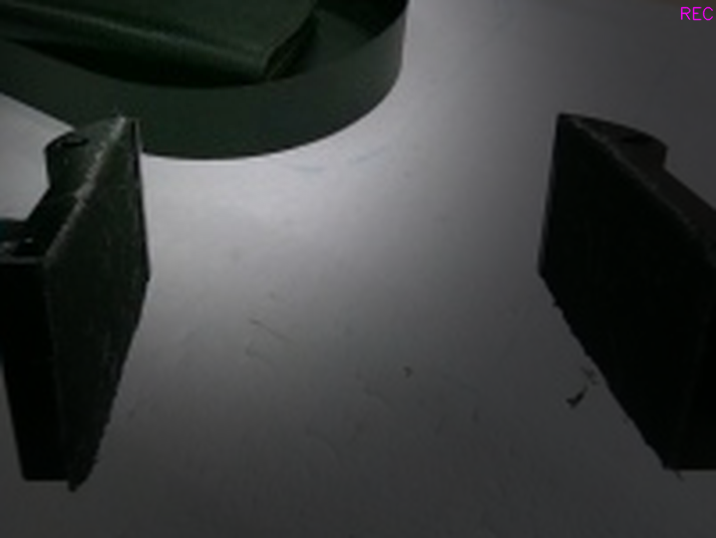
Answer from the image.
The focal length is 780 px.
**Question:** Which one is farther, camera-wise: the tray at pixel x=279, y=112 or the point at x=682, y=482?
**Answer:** tray at pixel x=279, y=112

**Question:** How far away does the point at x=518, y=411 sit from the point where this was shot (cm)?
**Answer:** 20.3

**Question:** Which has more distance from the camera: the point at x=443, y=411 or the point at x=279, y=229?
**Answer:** point at x=279, y=229

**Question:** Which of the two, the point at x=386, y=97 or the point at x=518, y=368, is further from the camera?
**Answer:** point at x=386, y=97

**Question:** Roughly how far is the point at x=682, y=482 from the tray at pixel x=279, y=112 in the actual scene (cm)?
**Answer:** 16.1

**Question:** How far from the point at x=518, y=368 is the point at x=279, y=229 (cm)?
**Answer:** 8.5

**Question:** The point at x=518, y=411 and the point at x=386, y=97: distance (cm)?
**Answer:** 14.6

